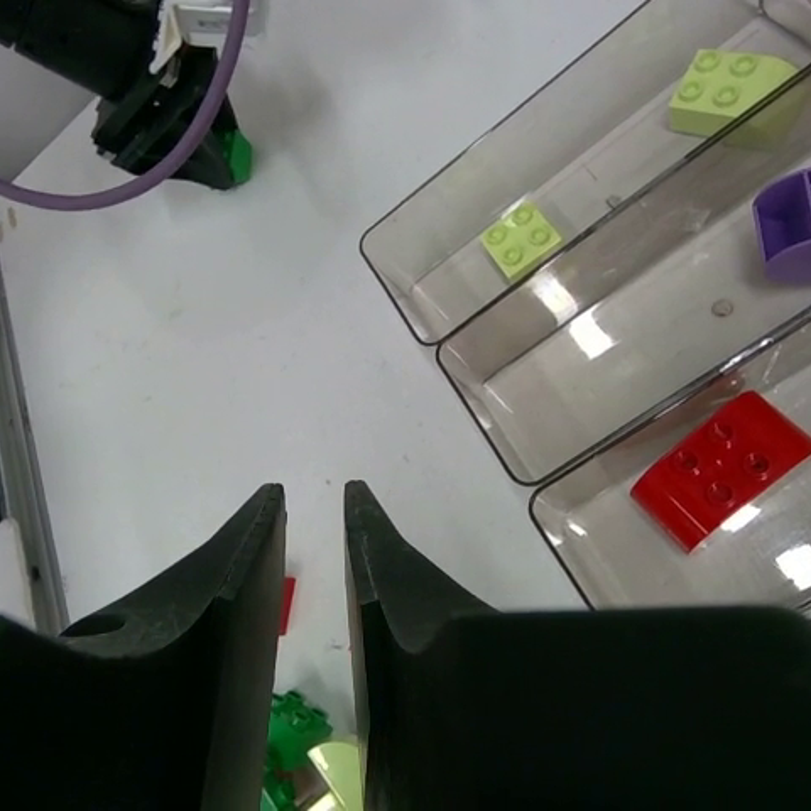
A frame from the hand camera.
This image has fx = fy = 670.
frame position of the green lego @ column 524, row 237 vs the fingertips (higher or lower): higher
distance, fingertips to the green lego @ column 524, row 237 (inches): 9.3
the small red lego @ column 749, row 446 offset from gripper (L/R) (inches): 6.2 to the right
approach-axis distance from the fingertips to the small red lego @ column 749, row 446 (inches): 2.5
